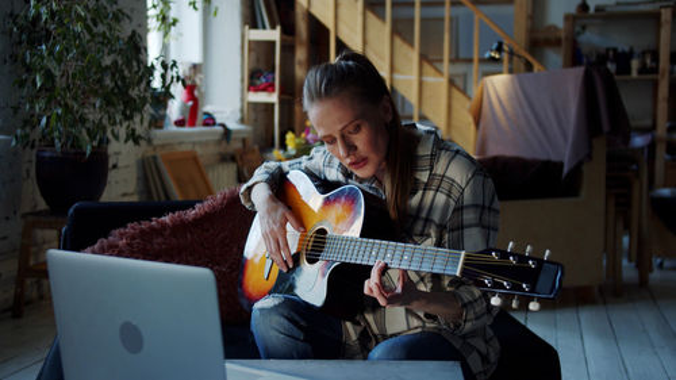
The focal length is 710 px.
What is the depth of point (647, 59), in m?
6.066
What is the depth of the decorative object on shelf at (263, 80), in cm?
588.7
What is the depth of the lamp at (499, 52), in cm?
441.0
